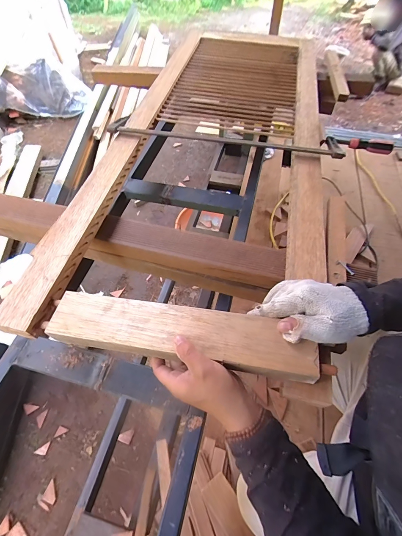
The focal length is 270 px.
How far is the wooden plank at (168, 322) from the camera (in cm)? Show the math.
Edges: (54, 312), (319, 355)
Physical span ≈ 38.4 cm
Span in pixels = √((319 - 54)² + (355 - 312)²) = 268 px
Distance from the camera = focal length · physical span / span in pixels = 270 · 38.4 / 268 = 38.7 cm
